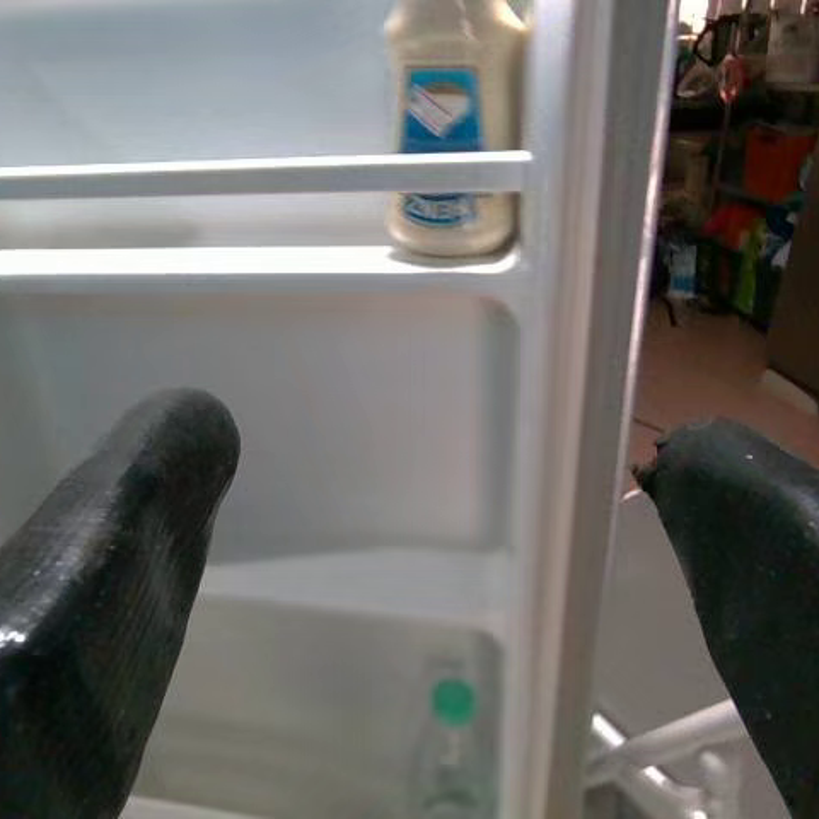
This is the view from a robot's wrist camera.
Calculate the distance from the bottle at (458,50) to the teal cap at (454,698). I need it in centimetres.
37.6 cm.

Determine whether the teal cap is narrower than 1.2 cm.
No.

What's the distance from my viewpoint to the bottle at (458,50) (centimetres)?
27.1 cm.

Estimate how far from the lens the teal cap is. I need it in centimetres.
44.4 cm.

